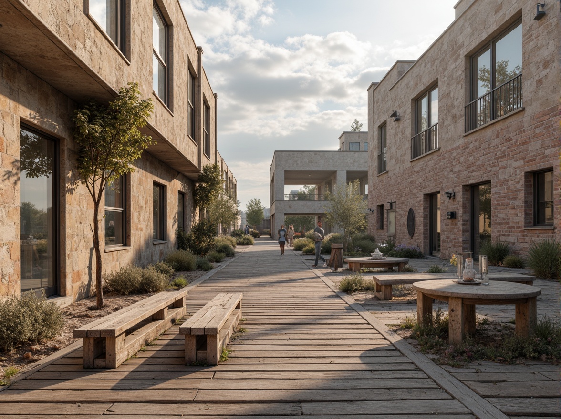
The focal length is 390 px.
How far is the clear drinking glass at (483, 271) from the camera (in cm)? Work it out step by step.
Edge pixels: (482, 255), (484, 284)
Actual size ~ 36.1 cm
Size in pixels = sqrt((484 - 482)**2 + (284 - 255)**2) = 29 px
Depth = focal length * actual size / size in pixels = 390 * 36.1 / 29 = 485.5 cm
